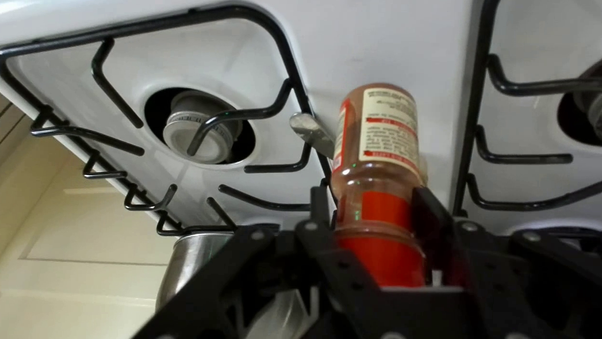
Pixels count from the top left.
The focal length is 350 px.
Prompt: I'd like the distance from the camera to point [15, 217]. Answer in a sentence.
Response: The camera sees point [15, 217] at a depth of 131.5 centimetres.

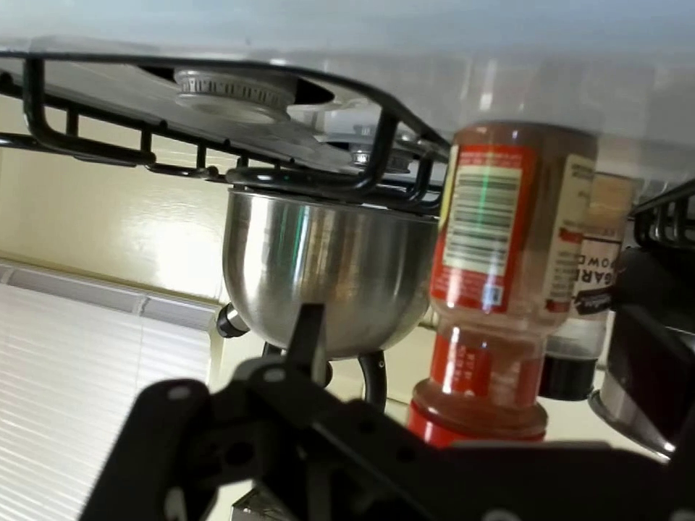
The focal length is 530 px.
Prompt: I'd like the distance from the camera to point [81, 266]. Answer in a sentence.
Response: The camera sees point [81, 266] at a depth of 116.4 centimetres.

